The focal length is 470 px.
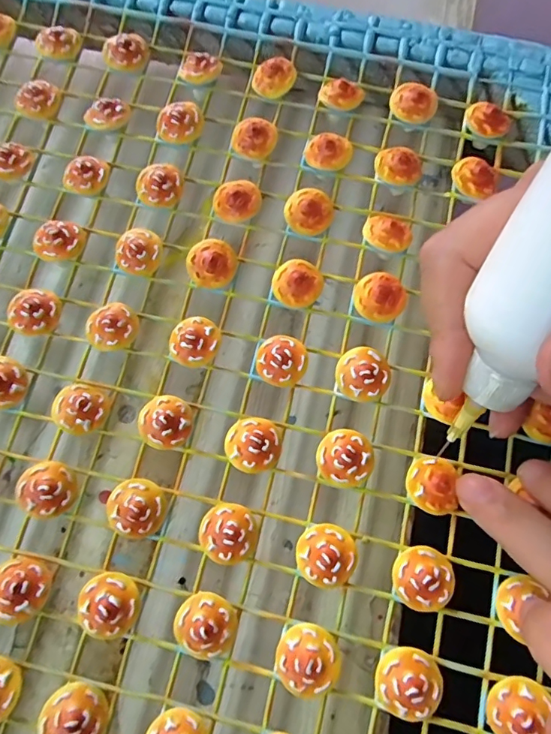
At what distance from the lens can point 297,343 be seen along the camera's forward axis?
180mm

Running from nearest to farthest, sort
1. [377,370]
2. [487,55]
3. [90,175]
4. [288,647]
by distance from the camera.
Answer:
[288,647] → [377,370] → [90,175] → [487,55]

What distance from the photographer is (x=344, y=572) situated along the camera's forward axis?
0.16 meters

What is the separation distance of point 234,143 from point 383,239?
0.08 m

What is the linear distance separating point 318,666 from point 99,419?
111 mm

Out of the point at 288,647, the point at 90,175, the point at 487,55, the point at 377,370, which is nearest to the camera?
the point at 288,647

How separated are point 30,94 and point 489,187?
199mm

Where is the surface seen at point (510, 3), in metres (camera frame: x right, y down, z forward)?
(0.760, -1.178, 1.538)

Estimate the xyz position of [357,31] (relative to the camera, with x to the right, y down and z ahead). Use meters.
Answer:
(0.039, -0.159, 0.224)

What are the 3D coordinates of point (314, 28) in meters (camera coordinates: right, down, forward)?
(0.019, -0.160, 0.224)

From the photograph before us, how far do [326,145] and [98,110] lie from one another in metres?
0.10

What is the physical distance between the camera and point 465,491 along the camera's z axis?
6.30 inches

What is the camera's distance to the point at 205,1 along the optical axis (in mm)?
226

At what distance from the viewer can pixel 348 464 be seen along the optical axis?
16.4 centimetres

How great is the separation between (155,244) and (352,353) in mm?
90

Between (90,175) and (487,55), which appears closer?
(90,175)

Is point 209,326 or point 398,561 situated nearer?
point 398,561

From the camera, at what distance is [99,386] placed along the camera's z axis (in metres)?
0.18

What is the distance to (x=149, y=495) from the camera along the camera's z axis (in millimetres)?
166

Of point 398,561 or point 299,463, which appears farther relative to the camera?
point 299,463

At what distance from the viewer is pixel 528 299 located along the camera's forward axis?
4.36 inches

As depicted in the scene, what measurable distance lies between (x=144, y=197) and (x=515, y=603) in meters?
0.20

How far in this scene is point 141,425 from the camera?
0.562 feet
